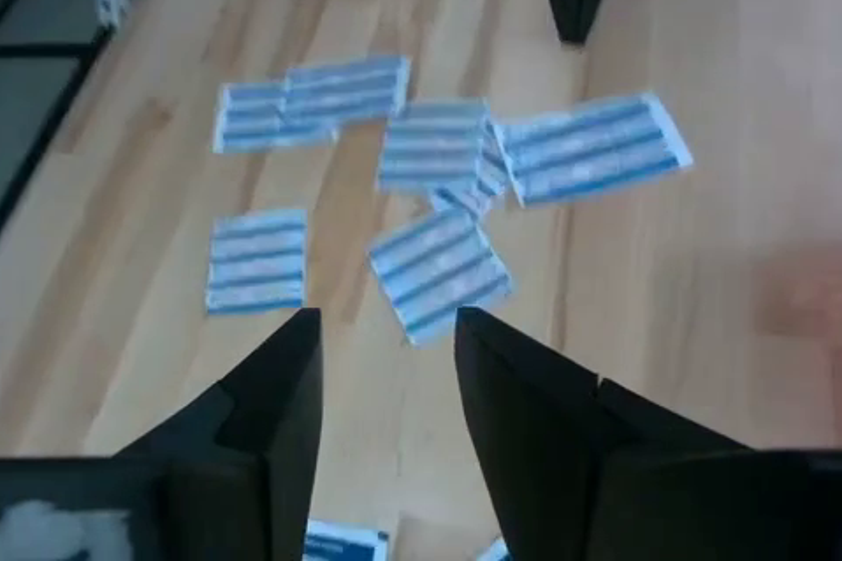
A straight line from the striped packet at (x=257, y=250) to the blue-striped packet at (x=586, y=150) would be 19.5 cm long.
The estimated depth of the blue-striped packet at (x=586, y=150) from the camera is 31.3 cm.
The camera's distance to the striped packet at (x=257, y=250) comes out to 34.2 cm.
